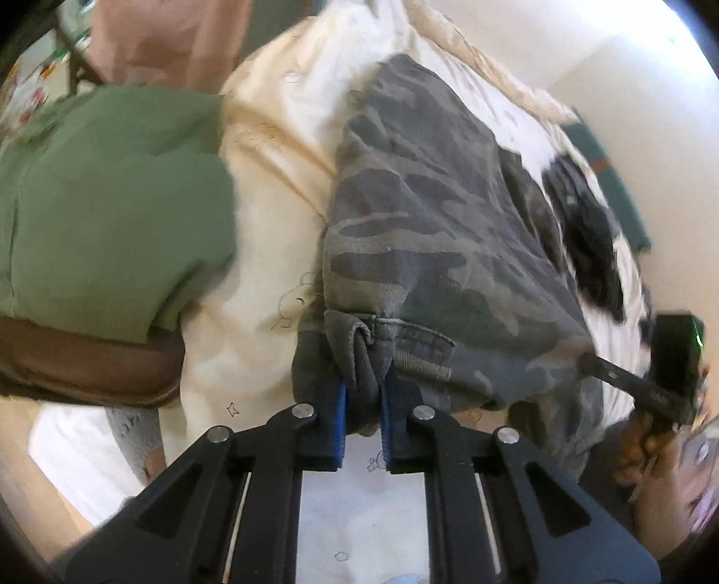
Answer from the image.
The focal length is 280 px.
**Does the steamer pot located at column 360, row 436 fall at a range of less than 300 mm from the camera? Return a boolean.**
I can't find the steamer pot in this picture.

**How far from the camera would you say the spot at column 299, row 115 is? A rough figure will do.**
The camera depth at the spot at column 299, row 115 is 207 mm.

